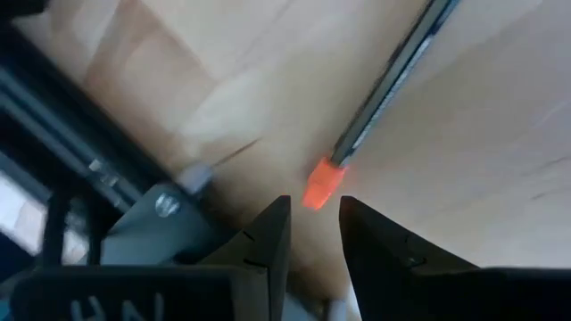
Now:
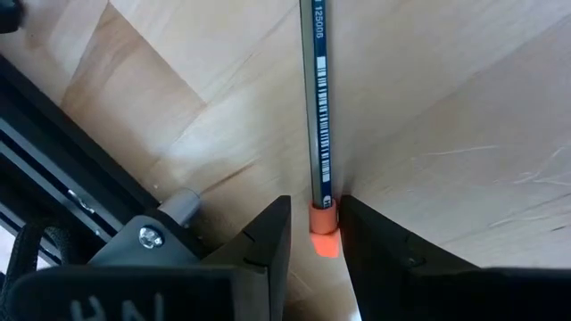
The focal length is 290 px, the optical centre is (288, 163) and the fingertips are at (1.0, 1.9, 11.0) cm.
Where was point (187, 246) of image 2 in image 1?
[200, 214]
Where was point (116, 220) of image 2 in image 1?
[135, 190]
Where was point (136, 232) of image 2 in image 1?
[153, 202]
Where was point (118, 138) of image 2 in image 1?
[135, 115]
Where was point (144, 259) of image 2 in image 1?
[159, 228]
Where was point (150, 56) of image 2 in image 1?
[168, 37]
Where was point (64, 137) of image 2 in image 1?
[87, 113]
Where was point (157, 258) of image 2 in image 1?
[172, 226]
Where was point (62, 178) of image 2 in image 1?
[88, 152]
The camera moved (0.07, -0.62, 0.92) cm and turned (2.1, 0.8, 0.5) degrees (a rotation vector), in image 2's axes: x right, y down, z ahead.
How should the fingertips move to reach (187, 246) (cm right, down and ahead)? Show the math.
Same point in image 1: (200, 214)
Lens distortion: small
Without the rotation = (200, 214) rotated by (-2.1, -0.8, -0.5) degrees = (195, 226)
Disparity in y = 226 - 246 = -20 px
Pixels from centre = 226 - 163 = 63 px
Depth = (focal length * move down - pixels from centre * move ahead) / disparity = (290 * (-0.62) - 63 * 0.92) / (-20) = (-179.8 - 57.96) / (-20) = -237.76 / (-20) = 11.9 cm
Right of the camera = (x - centre x) * depth / focal length = (187 - 288) * 11.9 / 290 = -4.1 cm
Down from the camera = (y - centre y) * depth / focal length = (246 - 163) * 11.9 / 290 = 3.4 cm
From the fingertips = (right, down, depth) - fingertips = (-4.1, 3.4, 11.9) - (1.0, 1.9, 11.0) = (-5.1, 1.5, 0.9) cm
Between the fingers? no
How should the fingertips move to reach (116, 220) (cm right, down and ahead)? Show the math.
Same point in image 1: (135, 190)
Lens distortion: small
Without the rotation = (135, 190) rotated by (-2.1, -0.8, -0.5) degrees = (129, 202)
Disparity in y = 202 - 220 = -18 px
Pixels from centre = 202 - 163 = 39 px
Depth = (focal length * move down - pixels from centre * move ahead) / disparity = (290 * (-0.62) - 39 * 0.92) / (-18) = (-179.8 - 35.88) / (-18) = -215.68 / (-18) = 12.0 cm
Right of the camera = (x - centre x) * depth / focal length = (116 - 288) * 12.0 / 290 = -7.1 cm
Down from the camera = (y - centre y) * depth / focal length = (220 - 163) * 12.0 / 290 = 2.4 cm
From the fingertips = (right, down, depth) - fingertips = (-7.1, 2.4, 12.0) - (1.0, 1.9, 11.0) = (-8.1, 0.5, 1.0) cm
Between the fingers? no
